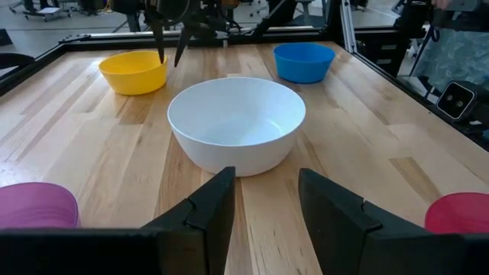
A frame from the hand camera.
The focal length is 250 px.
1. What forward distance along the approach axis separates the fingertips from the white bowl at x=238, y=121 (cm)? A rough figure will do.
Approx. 25 centimetres.
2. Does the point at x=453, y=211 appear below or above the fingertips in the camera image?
Below.
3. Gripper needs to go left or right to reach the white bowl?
Left.
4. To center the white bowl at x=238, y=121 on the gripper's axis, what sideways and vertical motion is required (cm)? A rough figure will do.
Left 2 centimetres; down 4 centimetres.
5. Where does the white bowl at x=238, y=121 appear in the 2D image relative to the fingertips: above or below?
Above.
